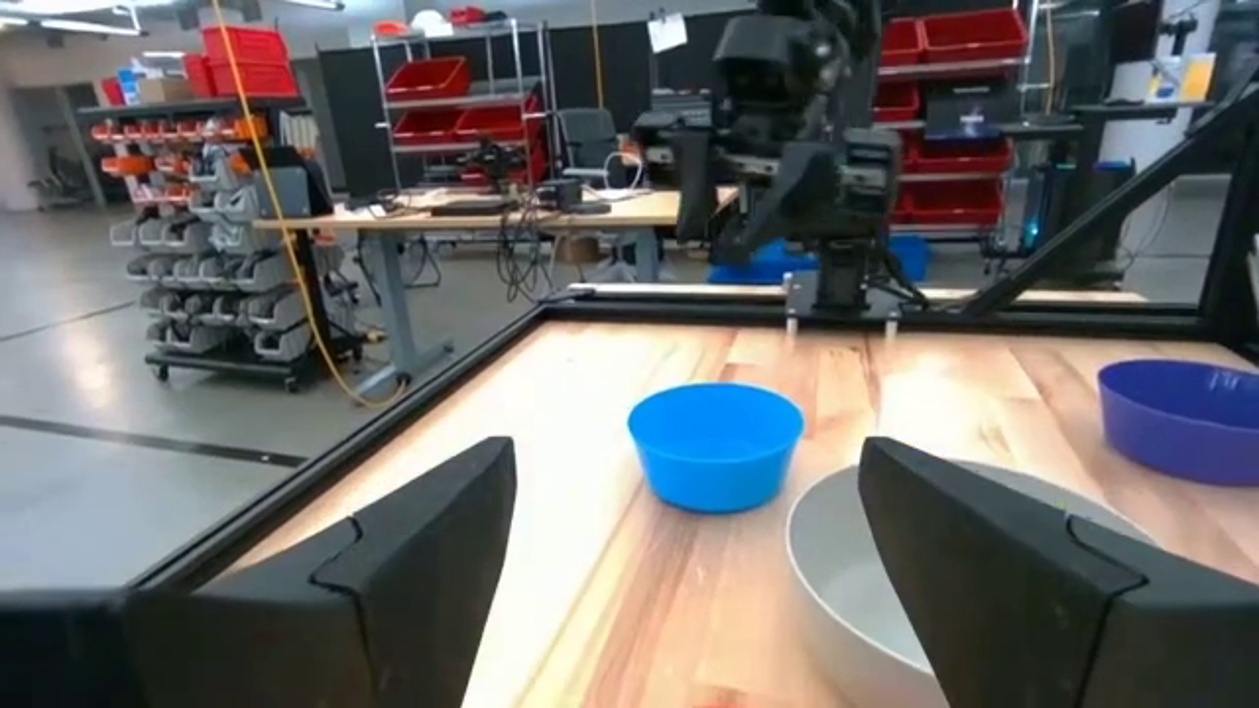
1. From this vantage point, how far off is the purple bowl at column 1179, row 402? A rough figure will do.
0.49 metres
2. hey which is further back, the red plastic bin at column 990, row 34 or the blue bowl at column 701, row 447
the red plastic bin
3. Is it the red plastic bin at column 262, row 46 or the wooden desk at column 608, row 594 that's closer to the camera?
the wooden desk
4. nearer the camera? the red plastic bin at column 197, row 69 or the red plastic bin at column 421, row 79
the red plastic bin at column 197, row 69
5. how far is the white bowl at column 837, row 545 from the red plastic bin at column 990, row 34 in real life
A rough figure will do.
4.08 metres
